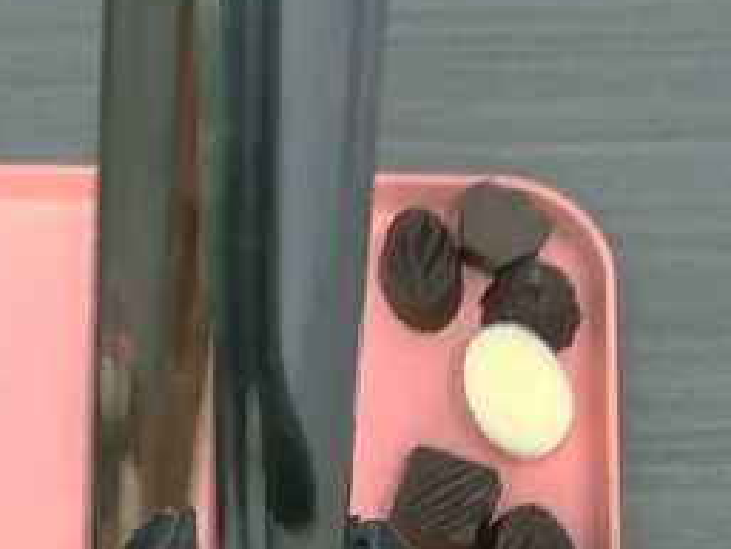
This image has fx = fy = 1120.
Relative to the camera, the point at column 649, row 129 sits at a depth of 36 centimeters.
The distance of the point at column 718, row 35 from the point at column 686, row 331 is about 11 centimeters.
Relative to the camera, the point at column 686, row 331 sits at a depth of 33 centimeters.
The camera is separated from the point at column 573, row 382 by 31 centimeters.
Of the point at column 29, row 226 and the point at column 345, row 92, the more distant from the viewpoint is the point at column 29, row 226.
